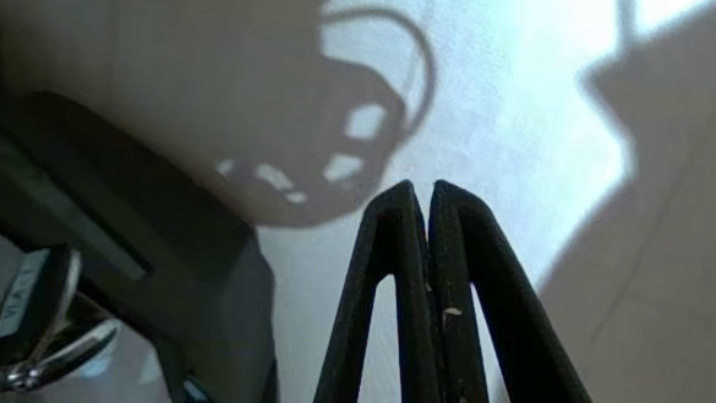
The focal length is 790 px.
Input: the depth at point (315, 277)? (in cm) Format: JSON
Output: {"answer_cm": 66.2}
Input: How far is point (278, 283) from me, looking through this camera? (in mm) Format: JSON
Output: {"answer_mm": 663}
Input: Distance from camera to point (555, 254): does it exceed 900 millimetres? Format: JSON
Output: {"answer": false}
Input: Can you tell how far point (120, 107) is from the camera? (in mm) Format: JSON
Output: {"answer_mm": 597}
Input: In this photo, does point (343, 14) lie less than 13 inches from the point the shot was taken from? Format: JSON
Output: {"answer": false}
